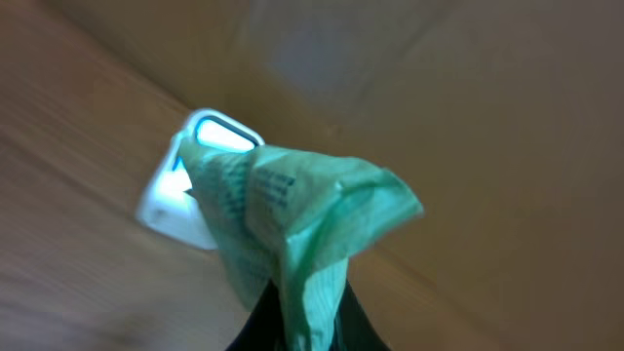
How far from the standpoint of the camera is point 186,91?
41.8 cm

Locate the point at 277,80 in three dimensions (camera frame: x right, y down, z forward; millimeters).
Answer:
(-36, -106, 359)

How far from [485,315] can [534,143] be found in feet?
1.11

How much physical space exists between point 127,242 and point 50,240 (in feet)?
0.20

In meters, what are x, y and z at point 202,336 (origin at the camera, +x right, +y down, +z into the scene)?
(-0.104, 0.159, 0.307)

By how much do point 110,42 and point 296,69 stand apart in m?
0.26

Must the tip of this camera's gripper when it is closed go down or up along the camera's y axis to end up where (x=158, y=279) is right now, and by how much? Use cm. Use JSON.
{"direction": "down", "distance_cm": 6.9}

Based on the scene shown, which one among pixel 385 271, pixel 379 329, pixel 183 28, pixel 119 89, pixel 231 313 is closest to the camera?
pixel 231 313

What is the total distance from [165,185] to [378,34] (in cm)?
24.2

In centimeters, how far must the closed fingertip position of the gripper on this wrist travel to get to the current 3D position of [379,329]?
37.8

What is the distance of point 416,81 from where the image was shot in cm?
30.5

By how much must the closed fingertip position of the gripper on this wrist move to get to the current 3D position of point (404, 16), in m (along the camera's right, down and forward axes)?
(0.082, -0.171, 0.177)

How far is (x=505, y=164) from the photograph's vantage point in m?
0.33

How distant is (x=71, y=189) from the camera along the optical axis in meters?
0.31

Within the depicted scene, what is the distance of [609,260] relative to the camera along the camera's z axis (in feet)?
1.19

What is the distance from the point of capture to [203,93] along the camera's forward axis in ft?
1.34

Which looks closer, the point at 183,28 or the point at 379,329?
the point at 183,28

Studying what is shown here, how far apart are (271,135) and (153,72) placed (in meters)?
0.18

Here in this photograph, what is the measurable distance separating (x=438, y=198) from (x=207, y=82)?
32.1 centimetres

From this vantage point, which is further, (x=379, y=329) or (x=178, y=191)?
(x=379, y=329)

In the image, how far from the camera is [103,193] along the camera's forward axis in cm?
32.1

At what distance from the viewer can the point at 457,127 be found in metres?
0.32

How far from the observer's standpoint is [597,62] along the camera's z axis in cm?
24.6

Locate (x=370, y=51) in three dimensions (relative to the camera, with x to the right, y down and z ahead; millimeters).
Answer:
(59, -118, 302)

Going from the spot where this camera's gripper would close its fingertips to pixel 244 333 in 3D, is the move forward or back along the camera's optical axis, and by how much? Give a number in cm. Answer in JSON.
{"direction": "back", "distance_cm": 3.5}

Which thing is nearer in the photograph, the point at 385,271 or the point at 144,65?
the point at 144,65

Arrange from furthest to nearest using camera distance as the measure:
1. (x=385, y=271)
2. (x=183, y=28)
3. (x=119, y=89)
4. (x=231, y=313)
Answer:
(x=385, y=271) > (x=119, y=89) > (x=183, y=28) > (x=231, y=313)
